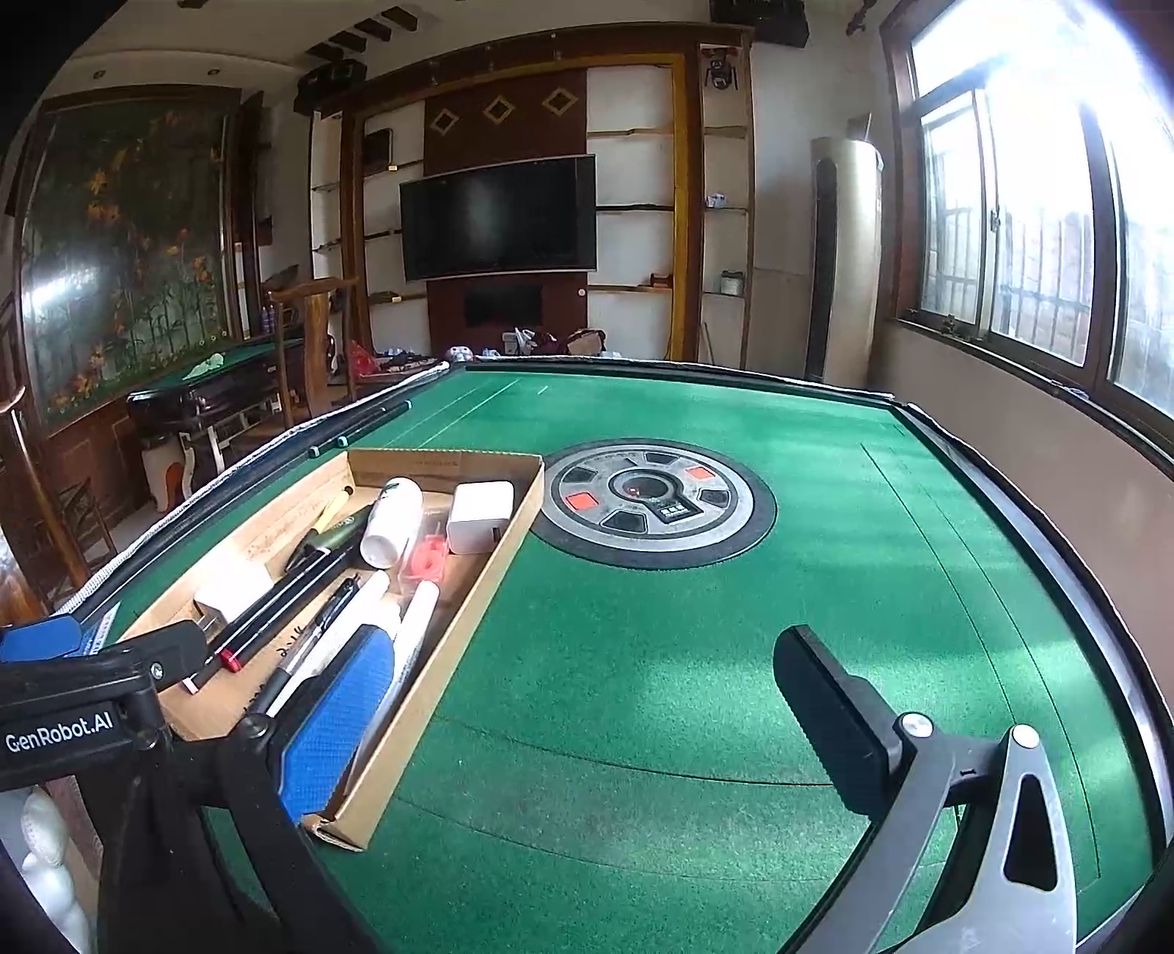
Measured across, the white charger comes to 44 mm.
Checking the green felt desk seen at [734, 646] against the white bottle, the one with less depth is the green felt desk.
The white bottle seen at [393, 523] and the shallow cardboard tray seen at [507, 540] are 86 mm apart.
